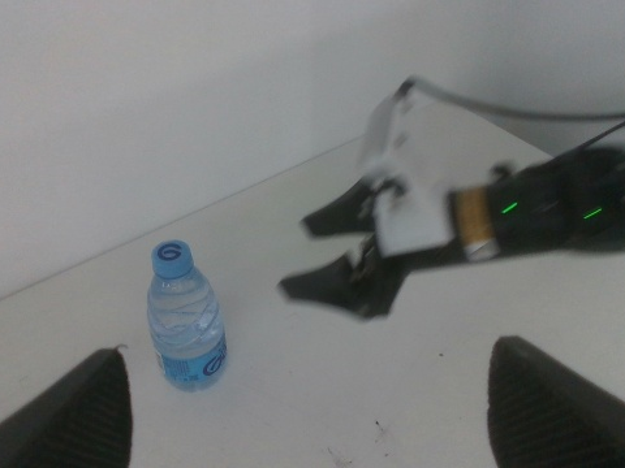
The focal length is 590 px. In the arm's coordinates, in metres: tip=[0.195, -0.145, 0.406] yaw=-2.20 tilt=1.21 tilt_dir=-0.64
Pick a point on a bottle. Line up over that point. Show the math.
Bottle: pixel (184, 311)
Going straight down, the gripper lands: below the picture
Gap right in the picture: about -0.092 m
Gap up in the picture: about 0.257 m
Picture right, in the arm's axes = (cos(yaw), sin(yaw)) = (cos(-2.20), sin(-2.20)) = (-0.589, -0.808)
Picture up, in the arm's axes = (-sin(yaw), cos(yaw)) = (0.808, -0.589)
Move = gap right * picture right + gap up * picture up = -0.092 * (-0.589, -0.808) + 0.257 * (0.808, -0.589) = (0.262, -0.077) m
Target = tip + move = (0.195, -0.145) + (0.262, -0.077) = (0.457, -0.222) m
Distance to move = sqrt(0.262^2 + (-0.077)^2) = 0.273 m
Lined up before moving (within 0.02 m)? 0.273 >= 0.02, so no
